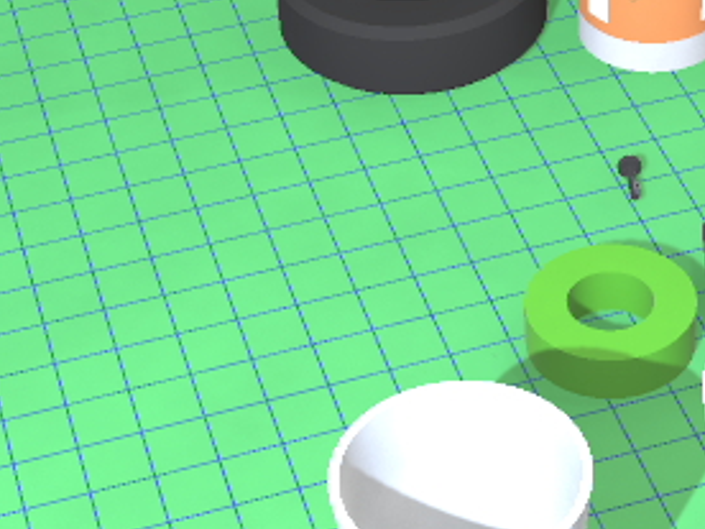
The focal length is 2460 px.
pixel (468, 402) z-depth	74.9 centimeters
pixel (346, 356) depth from viewpoint	91.1 centimeters
depth of pixel (404, 415)	74.7 centimeters
